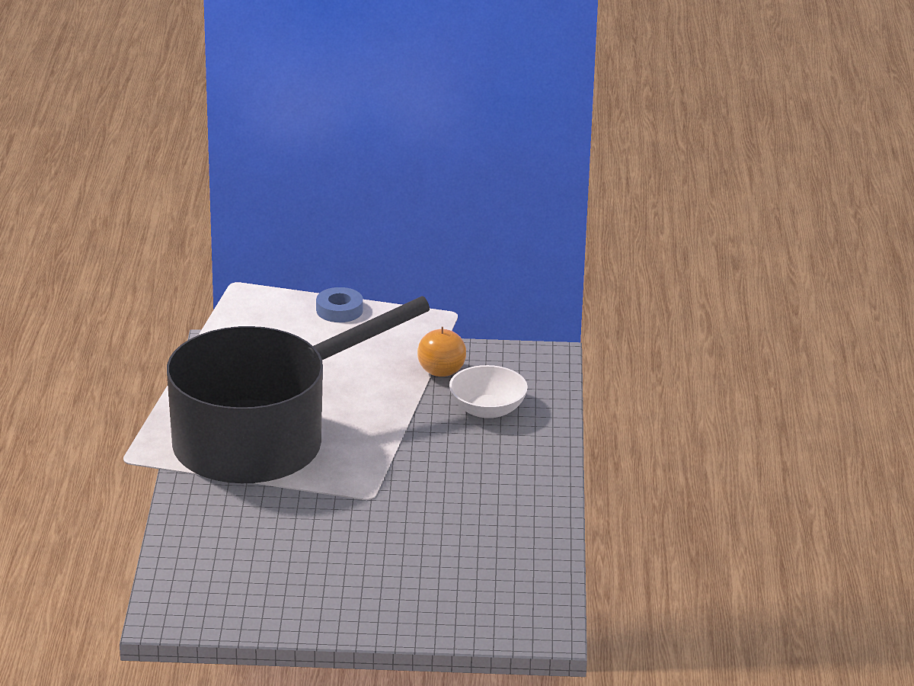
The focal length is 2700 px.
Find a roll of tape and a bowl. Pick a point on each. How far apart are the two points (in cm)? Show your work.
Roll of tape: at (339, 305), depth ~ 378.2 cm
Bowl: at (488, 390), depth ~ 362.5 cm
Offset in the image plane ~ 23.8 cm
Depth offset = 378.2 - 362.5 = 15.7 cm
Distance = sqrt(offset in the image plane**2 + depth offset**2) = sqrt(23.8**2 + 15.7**2) = 28.5 cm
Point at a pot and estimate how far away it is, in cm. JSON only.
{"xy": [255, 382], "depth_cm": 358.2}
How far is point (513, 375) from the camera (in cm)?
361.4
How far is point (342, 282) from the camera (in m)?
4.121
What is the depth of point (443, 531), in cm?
335.8
